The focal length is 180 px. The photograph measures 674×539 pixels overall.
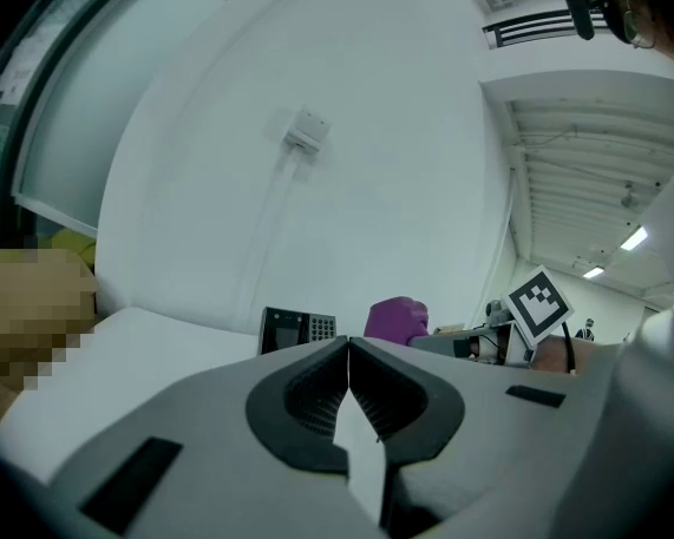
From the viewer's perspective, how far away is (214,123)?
0.862 feet

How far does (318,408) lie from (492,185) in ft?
5.39

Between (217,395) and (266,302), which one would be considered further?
(266,302)

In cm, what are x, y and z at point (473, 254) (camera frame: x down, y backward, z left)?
(-9.4, -103.8, -94.5)

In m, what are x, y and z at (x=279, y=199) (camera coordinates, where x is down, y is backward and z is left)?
(-0.163, -0.391, 0.138)

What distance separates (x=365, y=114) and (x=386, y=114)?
9.1 centimetres

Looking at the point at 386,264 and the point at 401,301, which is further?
the point at 386,264

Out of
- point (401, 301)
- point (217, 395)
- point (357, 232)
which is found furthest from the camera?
point (357, 232)

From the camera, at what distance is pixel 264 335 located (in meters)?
0.31

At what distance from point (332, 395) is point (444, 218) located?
0.87 metres

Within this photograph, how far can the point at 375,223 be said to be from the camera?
0.54m

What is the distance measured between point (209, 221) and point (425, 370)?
433mm

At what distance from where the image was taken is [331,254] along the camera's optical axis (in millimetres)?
500

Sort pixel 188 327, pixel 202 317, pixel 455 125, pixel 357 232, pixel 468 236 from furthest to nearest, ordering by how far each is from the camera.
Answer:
pixel 468 236
pixel 455 125
pixel 357 232
pixel 202 317
pixel 188 327

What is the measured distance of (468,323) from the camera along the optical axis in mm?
1421

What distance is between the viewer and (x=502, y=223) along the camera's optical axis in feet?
4.30

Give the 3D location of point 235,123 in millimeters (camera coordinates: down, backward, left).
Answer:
(-311, -285, 224)

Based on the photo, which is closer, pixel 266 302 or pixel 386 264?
pixel 266 302

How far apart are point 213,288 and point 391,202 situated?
1.869ft

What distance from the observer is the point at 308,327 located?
359mm

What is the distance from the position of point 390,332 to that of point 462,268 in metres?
1.04

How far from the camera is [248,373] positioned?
0.07 meters

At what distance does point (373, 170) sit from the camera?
1.589ft
